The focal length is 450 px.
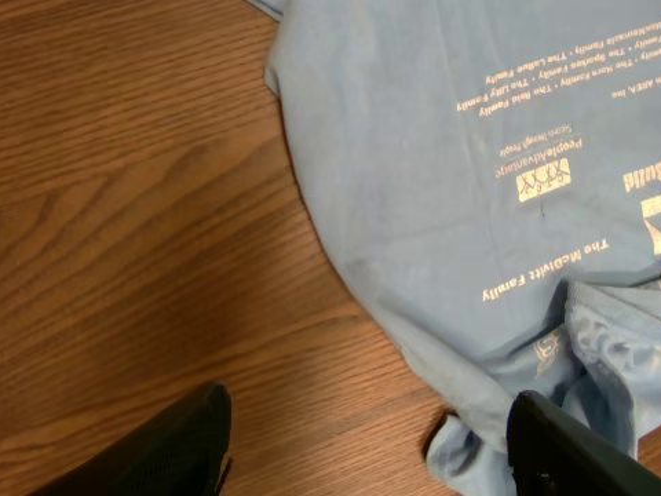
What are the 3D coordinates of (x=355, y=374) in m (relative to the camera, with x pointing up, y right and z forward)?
(-0.082, 0.017, 0.290)

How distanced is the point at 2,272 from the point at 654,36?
1.414 ft

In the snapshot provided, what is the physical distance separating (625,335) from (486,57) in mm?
209

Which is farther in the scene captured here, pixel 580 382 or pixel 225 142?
pixel 580 382

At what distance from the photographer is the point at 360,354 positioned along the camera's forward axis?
0.948ft

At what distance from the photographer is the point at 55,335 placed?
0.891ft

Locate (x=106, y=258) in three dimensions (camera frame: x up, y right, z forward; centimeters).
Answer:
(-0.6, -12.8, 26.9)

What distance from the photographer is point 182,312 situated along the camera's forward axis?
276 millimetres

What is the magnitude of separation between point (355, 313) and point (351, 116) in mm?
122

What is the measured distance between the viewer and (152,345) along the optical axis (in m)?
0.277

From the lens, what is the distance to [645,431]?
0.295 meters

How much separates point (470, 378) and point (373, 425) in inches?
2.80

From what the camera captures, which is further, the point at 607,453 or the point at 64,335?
the point at 64,335

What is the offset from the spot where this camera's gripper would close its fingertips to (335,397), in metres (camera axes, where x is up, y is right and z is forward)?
(-0.063, -0.005, 0.196)

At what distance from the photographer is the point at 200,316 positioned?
0.911 feet

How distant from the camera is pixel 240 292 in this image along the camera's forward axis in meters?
0.278

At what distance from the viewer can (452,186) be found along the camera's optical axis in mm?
281

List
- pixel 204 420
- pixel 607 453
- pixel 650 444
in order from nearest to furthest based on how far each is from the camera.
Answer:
pixel 607 453
pixel 204 420
pixel 650 444

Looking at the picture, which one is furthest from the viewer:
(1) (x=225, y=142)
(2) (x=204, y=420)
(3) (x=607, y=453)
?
(1) (x=225, y=142)

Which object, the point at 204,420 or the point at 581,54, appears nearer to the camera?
the point at 204,420

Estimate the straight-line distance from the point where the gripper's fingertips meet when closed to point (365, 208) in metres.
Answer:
0.193

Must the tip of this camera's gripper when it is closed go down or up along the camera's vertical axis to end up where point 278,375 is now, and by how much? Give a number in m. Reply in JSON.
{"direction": "down", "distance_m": 0.046}

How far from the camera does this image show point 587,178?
288 mm

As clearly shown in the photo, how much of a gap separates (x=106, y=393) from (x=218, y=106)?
18.2 centimetres

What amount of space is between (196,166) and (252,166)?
0.032m

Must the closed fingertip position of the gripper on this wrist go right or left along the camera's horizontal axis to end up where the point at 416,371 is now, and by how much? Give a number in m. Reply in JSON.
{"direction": "right", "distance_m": 0.049}

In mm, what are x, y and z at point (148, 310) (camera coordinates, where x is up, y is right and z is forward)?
(-37, -107, 275)
